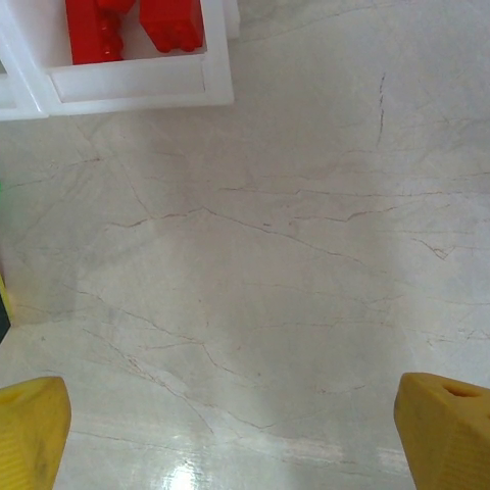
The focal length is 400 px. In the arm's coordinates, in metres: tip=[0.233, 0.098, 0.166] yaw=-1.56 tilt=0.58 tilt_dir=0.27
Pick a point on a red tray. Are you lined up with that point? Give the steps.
Red tray: at (139, 86)
Going straight down, the gripper lands at: (273, 327)
Offset right in the picture ≈ -0.070 m
Offset up in the picture ≈ 0.141 m
Picture right, in the arm's axes = (cos(yaw), sin(yaw)) = (cos(-1.56), sin(-1.56)) = (0.011, -1.000)
Picture up, in the arm's axes = (-sin(yaw), cos(yaw)) = (1.000, 0.011)
Move = offset right × picture right + offset up × picture up = -0.070 × (0.011, -1.000) + 0.141 × (1.000, 0.011) = (0.140, 0.072) m
Goal = tip + move = (0.233, 0.098) + (0.140, 0.072) = (0.373, 0.170) m
Length of the move = √(0.140² + 0.072²) = 0.157 m
Lined up (within 0.02 m)? 0.157 ≥ 0.02, so no
